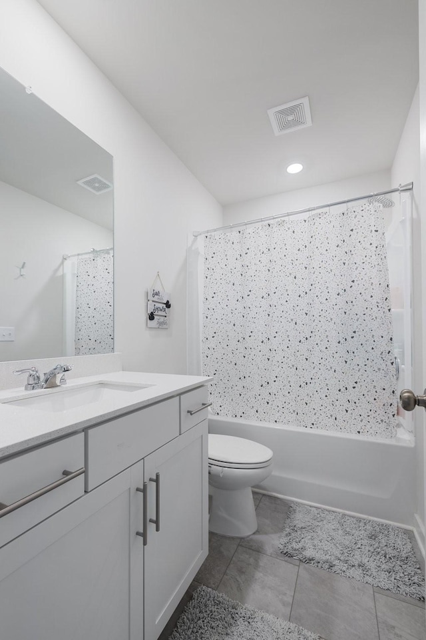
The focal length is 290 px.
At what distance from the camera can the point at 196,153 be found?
7.48ft

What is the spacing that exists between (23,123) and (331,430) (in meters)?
2.30

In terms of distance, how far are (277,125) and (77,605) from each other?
245 cm

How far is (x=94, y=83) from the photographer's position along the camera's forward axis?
153 cm

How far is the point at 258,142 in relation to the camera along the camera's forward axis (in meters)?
2.14

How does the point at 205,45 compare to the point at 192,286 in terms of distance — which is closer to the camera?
the point at 205,45

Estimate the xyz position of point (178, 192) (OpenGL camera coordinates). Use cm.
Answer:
(-27, 101, -232)

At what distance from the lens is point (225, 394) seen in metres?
2.30

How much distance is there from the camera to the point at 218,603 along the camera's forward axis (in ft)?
3.88

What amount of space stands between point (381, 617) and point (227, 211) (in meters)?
3.16

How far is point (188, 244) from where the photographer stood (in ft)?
8.09

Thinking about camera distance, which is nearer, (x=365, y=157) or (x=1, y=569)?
(x=1, y=569)

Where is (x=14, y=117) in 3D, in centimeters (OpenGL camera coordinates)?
(-78, 80, -116)

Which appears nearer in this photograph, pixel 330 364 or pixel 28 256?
pixel 28 256

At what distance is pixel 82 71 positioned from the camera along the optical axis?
1451mm

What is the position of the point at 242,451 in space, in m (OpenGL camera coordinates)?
(0.17, -0.76, -1.69)

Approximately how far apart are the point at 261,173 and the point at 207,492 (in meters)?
2.43

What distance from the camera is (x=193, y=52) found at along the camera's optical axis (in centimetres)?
148

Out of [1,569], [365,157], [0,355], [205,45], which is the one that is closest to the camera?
[1,569]

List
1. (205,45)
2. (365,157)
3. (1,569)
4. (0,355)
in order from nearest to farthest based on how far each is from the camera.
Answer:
(1,569), (0,355), (205,45), (365,157)

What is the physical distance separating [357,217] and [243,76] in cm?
107

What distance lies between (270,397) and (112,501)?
1.54 meters

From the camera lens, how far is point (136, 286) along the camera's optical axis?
1.80 m
